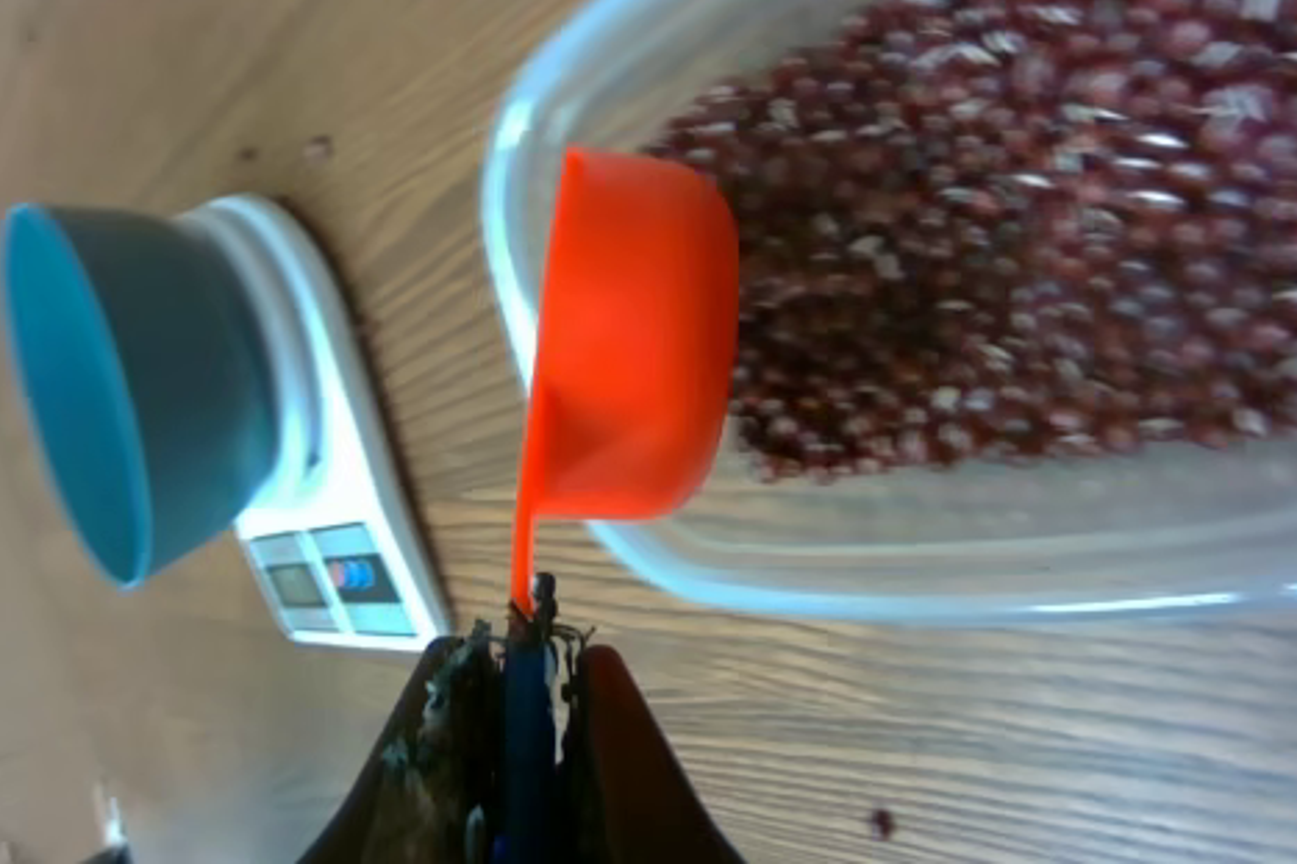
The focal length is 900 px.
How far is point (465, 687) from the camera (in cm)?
7.8
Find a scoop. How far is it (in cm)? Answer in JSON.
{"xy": [637, 309], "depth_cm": 13.0}
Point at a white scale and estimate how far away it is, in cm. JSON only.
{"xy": [329, 532], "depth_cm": 40.8}
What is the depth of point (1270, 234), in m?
0.129
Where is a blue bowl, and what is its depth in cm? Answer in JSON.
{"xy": [137, 359], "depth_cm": 31.9}
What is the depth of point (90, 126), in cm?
59.3
